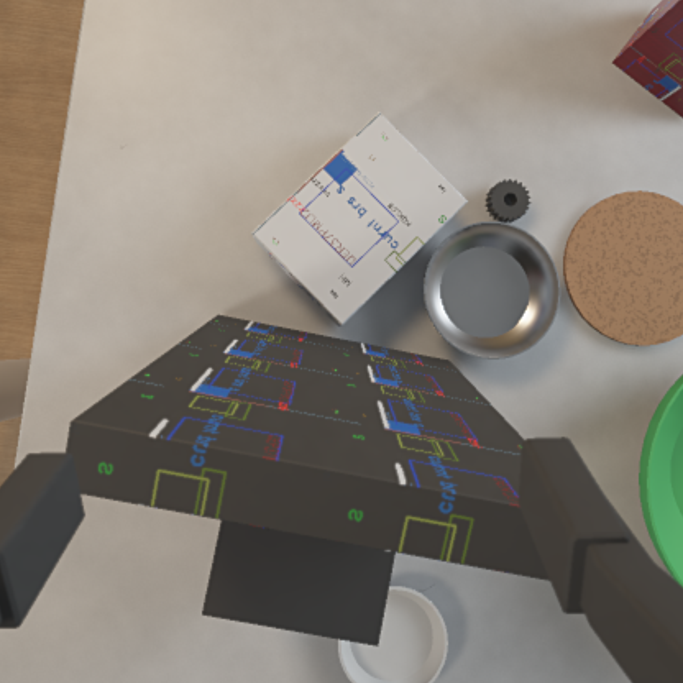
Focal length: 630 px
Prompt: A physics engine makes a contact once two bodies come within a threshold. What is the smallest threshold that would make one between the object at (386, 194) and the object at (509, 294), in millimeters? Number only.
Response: 7

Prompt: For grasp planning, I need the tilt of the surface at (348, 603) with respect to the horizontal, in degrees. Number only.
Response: 0

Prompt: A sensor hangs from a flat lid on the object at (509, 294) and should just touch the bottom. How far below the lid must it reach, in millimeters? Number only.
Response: 16

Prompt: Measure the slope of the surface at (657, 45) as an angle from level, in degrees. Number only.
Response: 90

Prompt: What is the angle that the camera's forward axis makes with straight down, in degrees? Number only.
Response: 3

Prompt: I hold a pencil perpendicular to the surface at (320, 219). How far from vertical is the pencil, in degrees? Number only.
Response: 0

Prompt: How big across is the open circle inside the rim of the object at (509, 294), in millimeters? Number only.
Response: 80

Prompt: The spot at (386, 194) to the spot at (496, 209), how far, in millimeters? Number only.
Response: 75

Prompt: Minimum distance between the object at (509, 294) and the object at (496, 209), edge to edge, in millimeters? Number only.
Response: 7

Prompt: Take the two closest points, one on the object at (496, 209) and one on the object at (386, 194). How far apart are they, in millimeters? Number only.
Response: 20

